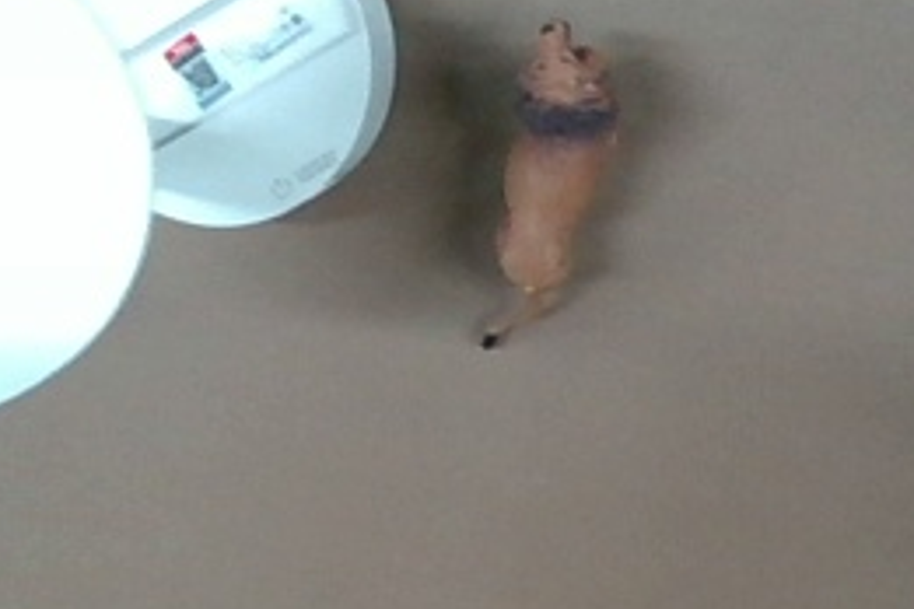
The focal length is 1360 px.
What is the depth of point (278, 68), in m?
0.479
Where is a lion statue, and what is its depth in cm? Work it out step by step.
Pixel: (548, 169)
Edges: (507, 174), (596, 189)
Apparent size = sqrt((596 - 507)^2 + (189 - 174)^2) = 90 px
Real size: about 3.1 cm
Depth = focal length * real size / apparent size = 1360 * 3.1 / 90 = 46.8 cm
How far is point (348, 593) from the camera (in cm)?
56.6
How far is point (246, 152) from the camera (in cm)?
48.1
